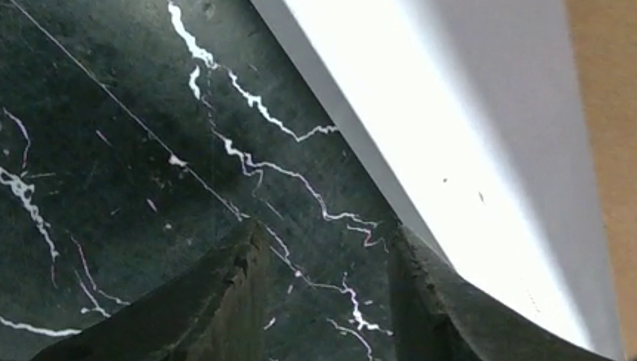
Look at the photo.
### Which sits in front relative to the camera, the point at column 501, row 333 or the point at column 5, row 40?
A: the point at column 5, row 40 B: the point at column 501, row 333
B

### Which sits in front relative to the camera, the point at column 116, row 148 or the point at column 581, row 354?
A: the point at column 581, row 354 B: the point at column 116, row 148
A

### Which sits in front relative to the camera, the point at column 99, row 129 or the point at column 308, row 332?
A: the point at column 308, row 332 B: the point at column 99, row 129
B

